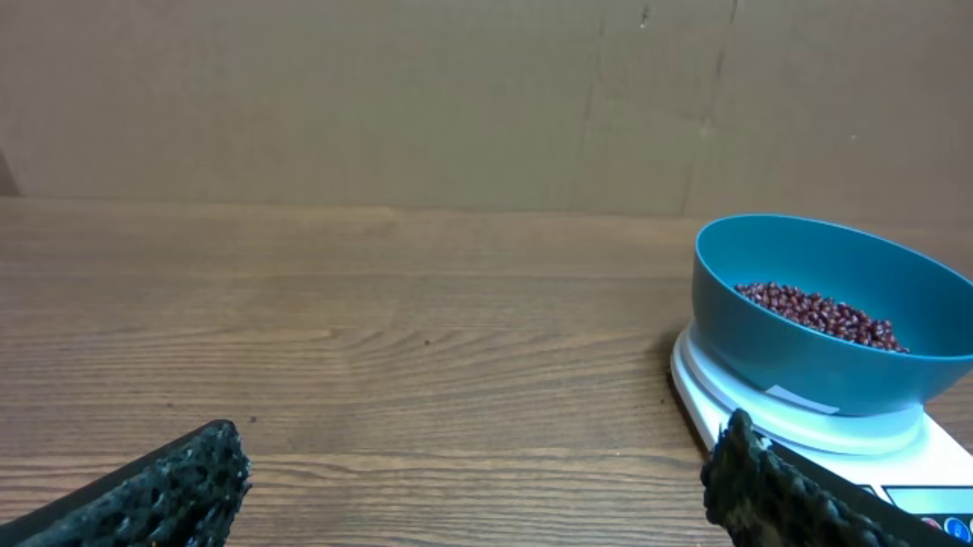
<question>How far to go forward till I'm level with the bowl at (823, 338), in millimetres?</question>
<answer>Around 138 mm to go.</answer>
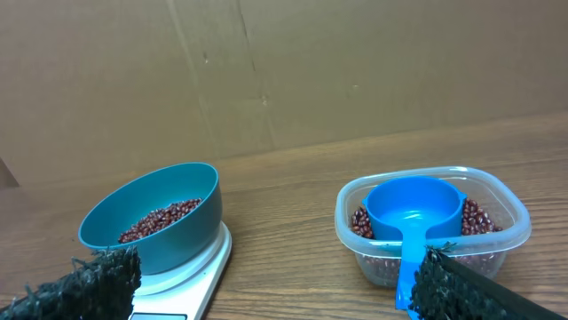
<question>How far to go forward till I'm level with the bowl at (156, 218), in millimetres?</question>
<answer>Around 248 mm to go.</answer>
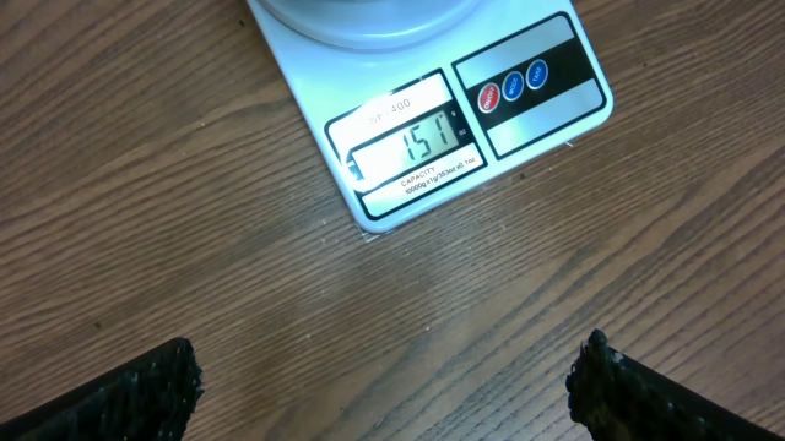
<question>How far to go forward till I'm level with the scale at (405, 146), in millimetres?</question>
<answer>Around 129 mm to go.</answer>
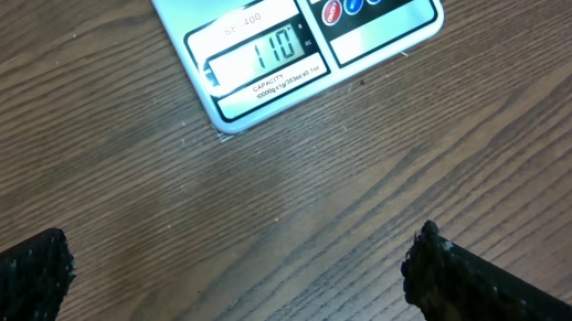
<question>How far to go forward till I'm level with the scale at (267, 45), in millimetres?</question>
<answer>Around 132 mm to go.</answer>
